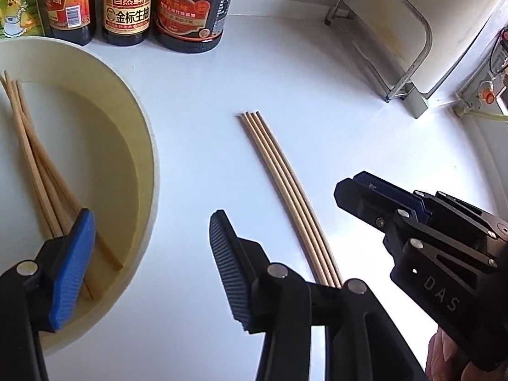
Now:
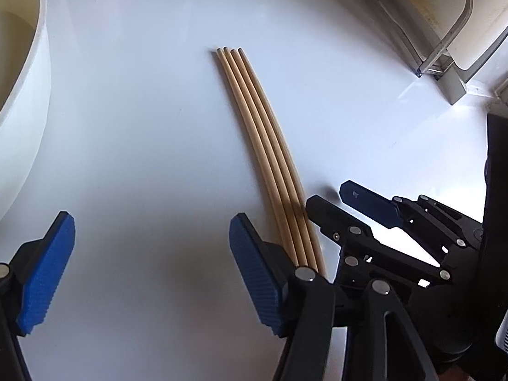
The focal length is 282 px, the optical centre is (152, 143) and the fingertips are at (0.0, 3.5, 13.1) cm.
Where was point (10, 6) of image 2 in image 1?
[67, 82]
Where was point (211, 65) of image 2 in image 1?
[239, 127]
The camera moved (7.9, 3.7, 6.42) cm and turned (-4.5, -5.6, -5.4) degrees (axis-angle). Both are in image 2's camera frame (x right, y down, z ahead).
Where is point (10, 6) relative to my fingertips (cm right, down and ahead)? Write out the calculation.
In image 1: (67, 82)
Lens distortion: too large to triangulate
Depth ~ 21.7 cm
Right of the camera ~ -13.3 cm
Down from the camera ~ -12.9 cm
Offset = (right, down, depth) - fingertips = (-13.3, -12.9, 21.7) - (0.0, 3.5, 13.1) = (-13.3, -16.4, 8.6) cm
Is that point where the fingertips would close? no
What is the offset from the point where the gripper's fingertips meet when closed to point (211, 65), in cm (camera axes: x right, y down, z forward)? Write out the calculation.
In image 1: (239, 127)
Lens distortion: small
With the camera's turn undone = (239, 127) rotated by (4.5, 5.6, 5.4) degrees = (273, 114)
Disparity in x = 273 - 211 = 62 px
Pixels from centre = 273 - 152 = 121 px
Depth = (focal length * move right - pixels from centre * move ahead) / disparity = (282 * 7.9 - 121 * 6.42) / 62 = (2227.8 - 776.82) / 62 = 1450.98 / 62 = 23.4 cm
Right of the camera ~ 5.1 cm
Down from the camera ~ -6.8 cm
Offset = (right, down, depth) - fingertips = (5.1, -6.8, 23.4) - (0.0, 3.5, 13.1) = (5.1, -10.3, 10.3) cm
Is that point where the fingertips would close? no
